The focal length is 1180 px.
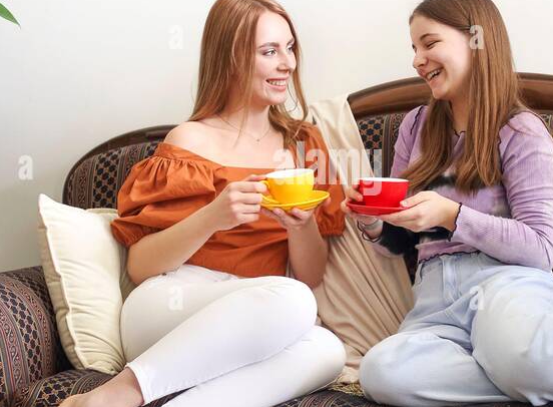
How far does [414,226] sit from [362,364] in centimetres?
30

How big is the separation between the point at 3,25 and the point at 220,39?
0.88 m

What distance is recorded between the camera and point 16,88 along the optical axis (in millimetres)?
3215

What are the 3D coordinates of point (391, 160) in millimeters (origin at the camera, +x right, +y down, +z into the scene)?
(268, -100, 2744)

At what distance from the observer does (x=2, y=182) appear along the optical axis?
10.6ft

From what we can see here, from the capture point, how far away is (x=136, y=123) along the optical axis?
123 inches

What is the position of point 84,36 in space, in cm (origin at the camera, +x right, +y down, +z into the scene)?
(-51, -44, 316)

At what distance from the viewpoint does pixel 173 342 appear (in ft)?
7.34

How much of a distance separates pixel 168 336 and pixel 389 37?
108 centimetres

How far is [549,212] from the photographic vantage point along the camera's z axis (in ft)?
7.83

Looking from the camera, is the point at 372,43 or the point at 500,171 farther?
the point at 372,43

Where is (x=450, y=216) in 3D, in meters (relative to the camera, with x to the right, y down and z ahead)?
(0.35, 0.03, 2.35)

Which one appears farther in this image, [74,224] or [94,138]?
[94,138]

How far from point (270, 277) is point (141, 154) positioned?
0.60 metres

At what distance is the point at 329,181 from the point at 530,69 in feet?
2.00

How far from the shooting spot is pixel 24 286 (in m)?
2.52

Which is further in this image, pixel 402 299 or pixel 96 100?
pixel 96 100

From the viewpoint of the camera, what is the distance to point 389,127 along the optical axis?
9.03ft

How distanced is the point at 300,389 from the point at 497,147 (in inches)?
26.1

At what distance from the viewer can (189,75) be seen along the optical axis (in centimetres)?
309

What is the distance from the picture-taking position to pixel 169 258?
97.9 inches
